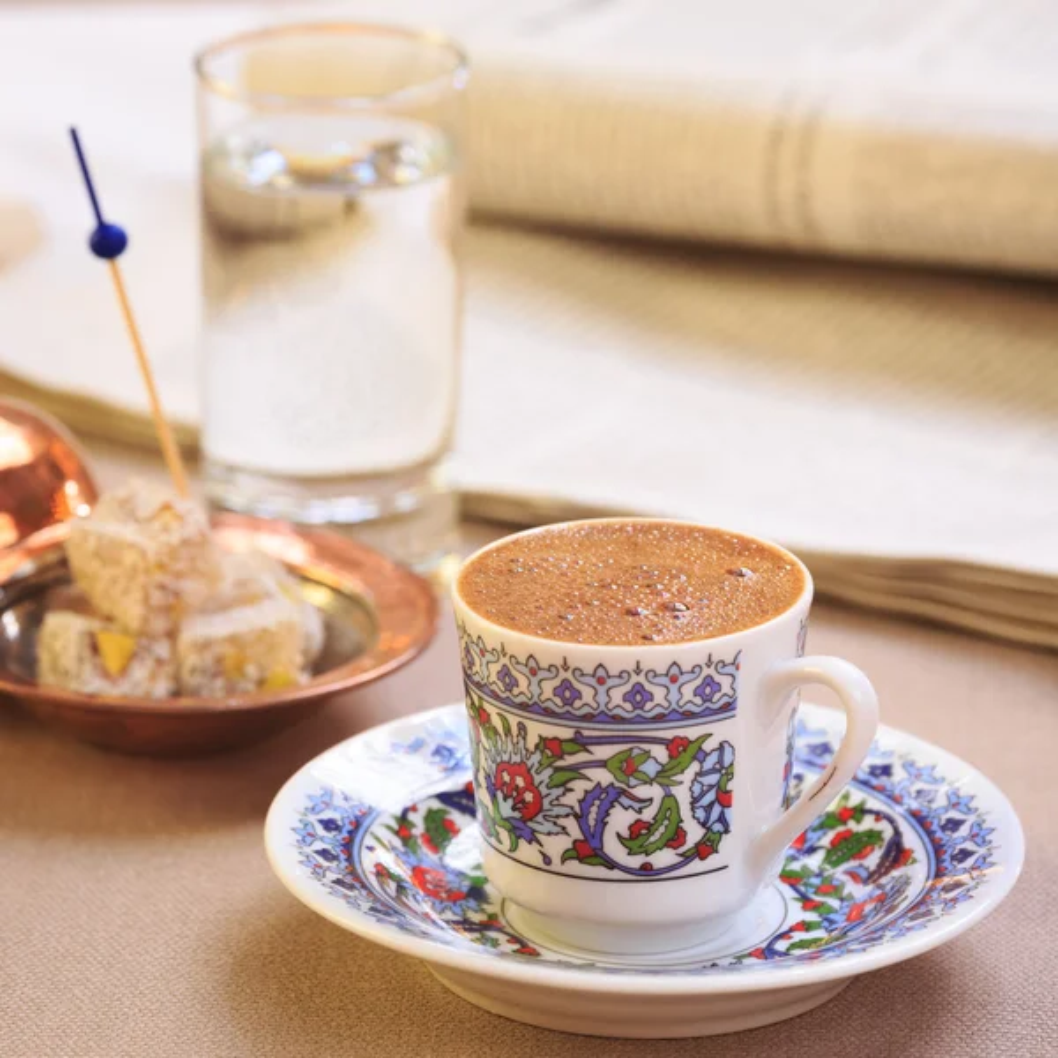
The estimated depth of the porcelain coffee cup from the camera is 41.2 cm.
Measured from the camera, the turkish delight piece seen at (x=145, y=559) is 48.5 cm away.
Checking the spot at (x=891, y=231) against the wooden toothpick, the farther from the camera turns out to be the spot at (x=891, y=231).
